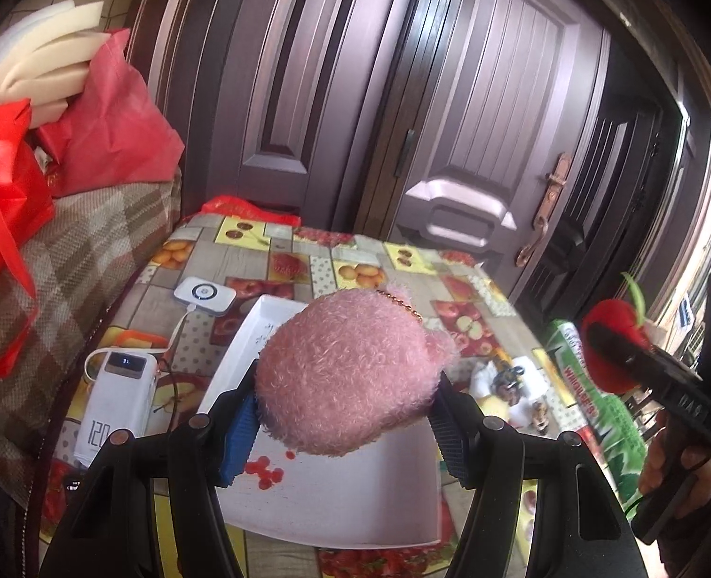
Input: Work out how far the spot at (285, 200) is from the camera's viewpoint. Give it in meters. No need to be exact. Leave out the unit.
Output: 0.91
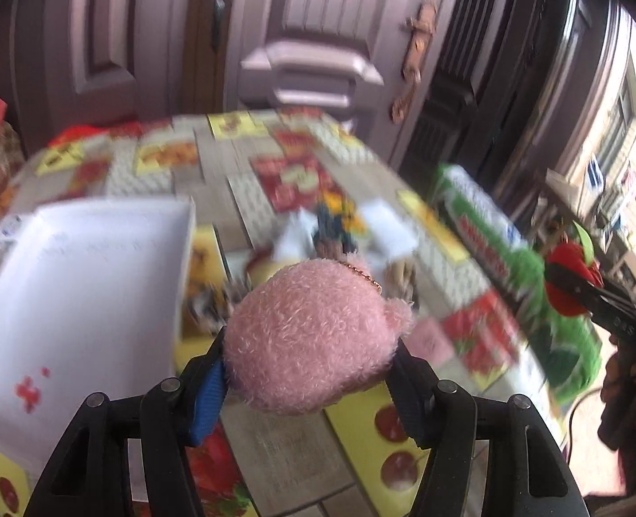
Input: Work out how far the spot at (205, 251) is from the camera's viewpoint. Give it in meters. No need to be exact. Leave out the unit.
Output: 0.30
